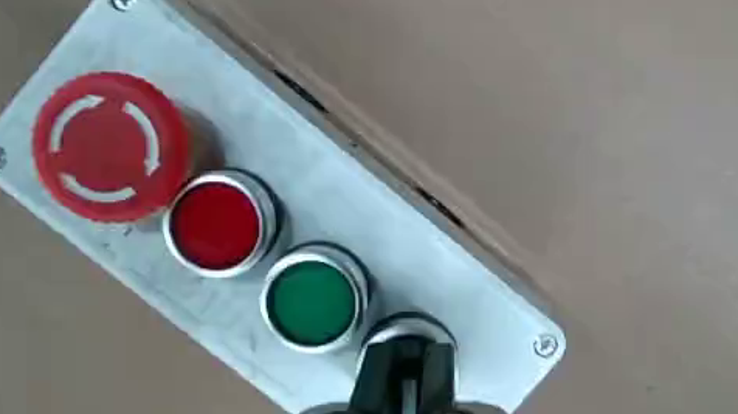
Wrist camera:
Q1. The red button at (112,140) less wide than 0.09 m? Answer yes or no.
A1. Yes.

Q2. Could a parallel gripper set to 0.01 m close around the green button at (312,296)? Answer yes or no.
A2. No.

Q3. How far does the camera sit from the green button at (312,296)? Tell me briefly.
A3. Along the camera's viewing axis, the green button at (312,296) is 0.162 m out.

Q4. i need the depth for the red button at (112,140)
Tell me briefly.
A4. Along the camera's viewing axis, the red button at (112,140) is 0.150 m out.

